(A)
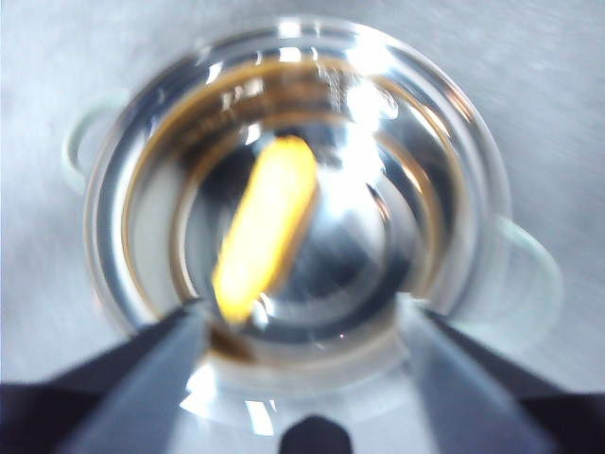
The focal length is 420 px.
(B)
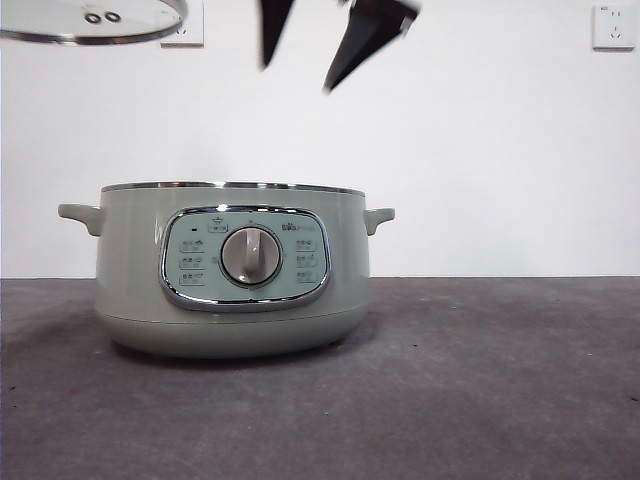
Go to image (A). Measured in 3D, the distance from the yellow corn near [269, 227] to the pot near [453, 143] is 124 mm.
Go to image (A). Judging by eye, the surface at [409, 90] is 253 mm from the camera.
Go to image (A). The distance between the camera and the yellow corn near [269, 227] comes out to 270 mm.
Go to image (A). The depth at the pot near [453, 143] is 261 mm.
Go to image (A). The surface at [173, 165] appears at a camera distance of 296 mm.
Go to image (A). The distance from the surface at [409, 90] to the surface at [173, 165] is 164 mm.
